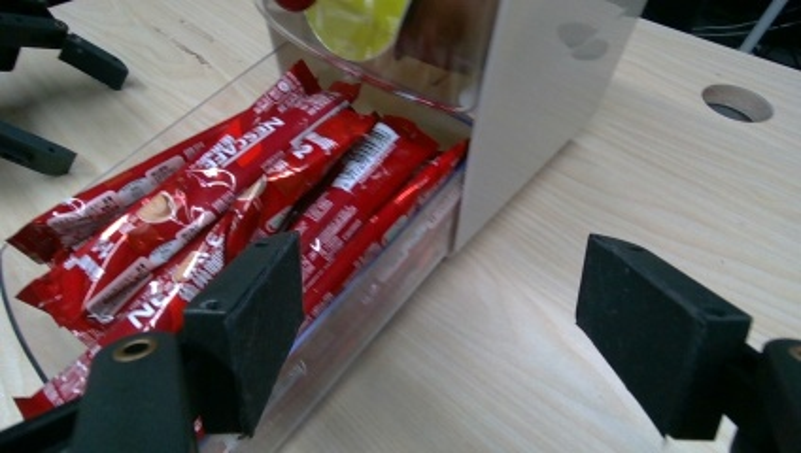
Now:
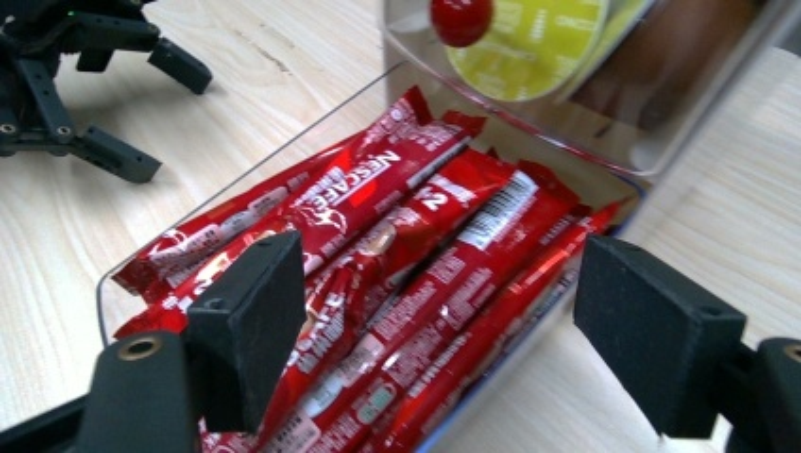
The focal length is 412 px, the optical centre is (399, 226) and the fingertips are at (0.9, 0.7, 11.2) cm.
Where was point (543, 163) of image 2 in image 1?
[407, 117]
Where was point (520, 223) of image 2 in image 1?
[382, 167]
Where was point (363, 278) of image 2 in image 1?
[240, 220]
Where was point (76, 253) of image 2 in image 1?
out of view
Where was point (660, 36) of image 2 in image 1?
out of view
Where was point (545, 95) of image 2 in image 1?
[385, 52]
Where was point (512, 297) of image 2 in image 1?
[371, 226]
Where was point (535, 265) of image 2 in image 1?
[392, 199]
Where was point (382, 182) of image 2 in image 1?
[267, 144]
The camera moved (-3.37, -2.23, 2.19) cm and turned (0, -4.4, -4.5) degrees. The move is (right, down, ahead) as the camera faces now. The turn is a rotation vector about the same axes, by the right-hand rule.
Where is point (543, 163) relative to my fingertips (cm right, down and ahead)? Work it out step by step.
In image 1: (407, 117)
Lens distortion: small
Without the rotation = (407, 117) rotated by (0, 4.4, 4.5) degrees = (447, 119)
Disparity in x = 447 − 543 = -96 px
Pixels from centre = 447 − 399 = 48 px
Depth = (focal length × move right − pixels from centre × move ahead) / disparity = (412 × (-3.37) − 48 × 2.19) / (-96) = (-1388.44 − 105.12) / (-96) = -1493.56 / (-96) = 15.6 cm
Right of the camera = (x − centre x) × depth / focal length = (543 − 399) × 15.6 / 412 = 5.5 cm
Down from the camera = (y − centre y) × depth / focal length = (163 − 226) × 15.6 / 412 = -2.4 cm
Offset = (right, down, depth) − fingertips = (5.5, -2.4, 15.6) − (0.9, 0.7, 11.2) = (4.6, -3.1, 4.4) cm
Is that point where the fingertips would close? no
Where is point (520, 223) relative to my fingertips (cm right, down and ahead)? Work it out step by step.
In image 1: (382, 167)
Lens distortion: small
Without the rotation = (382, 167) rotated by (0, 4.4, 4.5) degrees = (418, 167)
Disparity in x = 418 − 520 = -102 px
Pixels from centre = 418 − 399 = 19 px
Depth = (focal length × move right − pixels from centre × move ahead) / disparity = (412 × (-3.37) − 19 × 2.19) / (-102) = (-1388.44 − 41.61) / (-102) = -1430.05 / (-102) = 14.0 cm
Right of the camera = (x − centre x) × depth / focal length = (520 − 399) × 14.0 / 412 = 4.1 cm
Down from the camera = (y − centre y) × depth / focal length = (223 − 226) × 14.0 / 412 = -0.1 cm
Offset = (right, down, depth) − fingertips = (4.1, -0.1, 14.0) − (0.9, 0.7, 11.2) = (3.2, -0.8, 2.8) cm
Is that point where the fingertips would close? no
